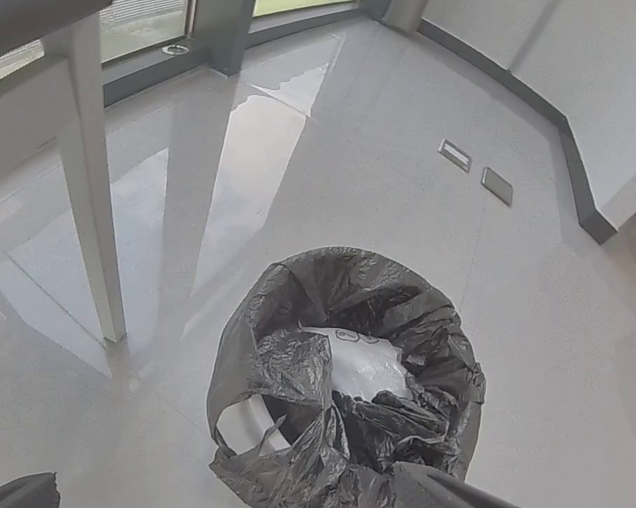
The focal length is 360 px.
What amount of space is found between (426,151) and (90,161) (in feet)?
3.484

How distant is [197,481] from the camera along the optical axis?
37.6 centimetres

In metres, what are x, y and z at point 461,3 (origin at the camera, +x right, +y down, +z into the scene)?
(0.954, -1.519, 2.030)

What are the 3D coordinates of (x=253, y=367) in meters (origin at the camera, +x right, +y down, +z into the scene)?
(-0.044, 0.081, 0.246)

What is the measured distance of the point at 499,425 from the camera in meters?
0.627

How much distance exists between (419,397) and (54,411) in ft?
1.401

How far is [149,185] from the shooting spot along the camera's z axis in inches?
24.64

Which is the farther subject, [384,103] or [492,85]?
[492,85]

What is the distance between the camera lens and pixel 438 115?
1.361 meters

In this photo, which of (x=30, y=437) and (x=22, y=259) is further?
(x=22, y=259)

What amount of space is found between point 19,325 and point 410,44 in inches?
86.69

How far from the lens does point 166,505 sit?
343mm

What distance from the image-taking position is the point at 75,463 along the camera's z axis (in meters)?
0.322

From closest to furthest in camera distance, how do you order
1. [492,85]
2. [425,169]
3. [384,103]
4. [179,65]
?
[179,65] → [425,169] → [384,103] → [492,85]

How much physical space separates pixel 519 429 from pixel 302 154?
74.2 centimetres

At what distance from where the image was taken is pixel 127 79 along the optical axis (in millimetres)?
727

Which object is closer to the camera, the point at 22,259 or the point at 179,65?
the point at 22,259

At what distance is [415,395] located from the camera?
0.339 meters

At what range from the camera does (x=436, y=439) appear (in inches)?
10.92

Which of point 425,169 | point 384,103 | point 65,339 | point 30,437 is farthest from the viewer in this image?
point 384,103

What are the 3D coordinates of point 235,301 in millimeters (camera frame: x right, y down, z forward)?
(-127, 75, 554)

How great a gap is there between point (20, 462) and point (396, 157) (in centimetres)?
105.9

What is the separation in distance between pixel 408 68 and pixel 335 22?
0.443m
